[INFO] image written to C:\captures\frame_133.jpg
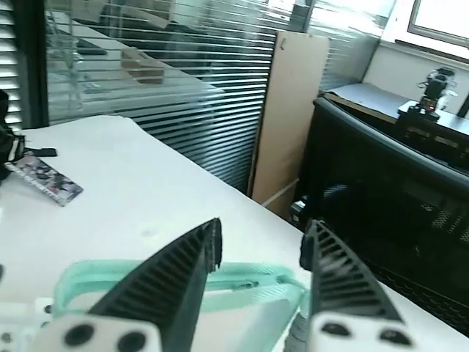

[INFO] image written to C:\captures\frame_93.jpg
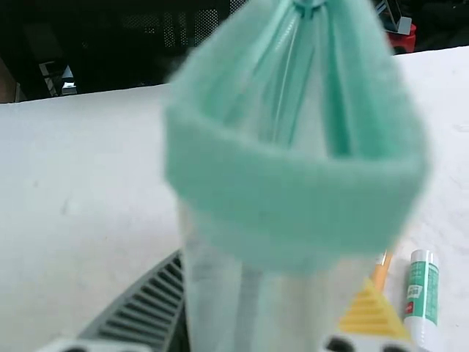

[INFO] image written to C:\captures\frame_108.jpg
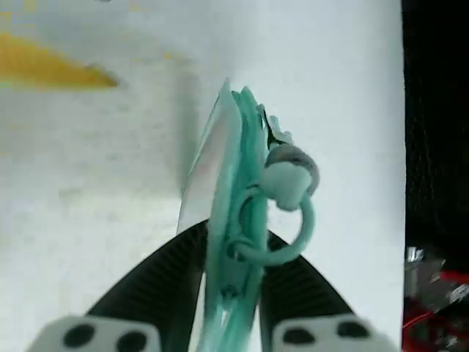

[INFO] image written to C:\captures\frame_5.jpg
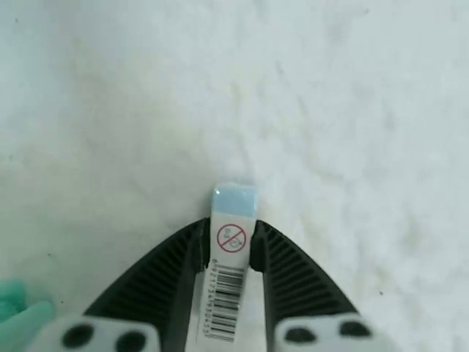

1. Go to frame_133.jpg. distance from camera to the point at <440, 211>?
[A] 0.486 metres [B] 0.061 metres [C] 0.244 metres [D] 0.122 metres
A
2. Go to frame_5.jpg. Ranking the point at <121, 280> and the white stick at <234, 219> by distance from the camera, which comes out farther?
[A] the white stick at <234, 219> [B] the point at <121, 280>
A
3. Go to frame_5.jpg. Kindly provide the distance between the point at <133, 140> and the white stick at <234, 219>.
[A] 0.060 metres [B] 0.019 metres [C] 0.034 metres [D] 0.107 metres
A
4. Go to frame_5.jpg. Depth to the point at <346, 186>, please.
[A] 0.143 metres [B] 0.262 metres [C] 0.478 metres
A
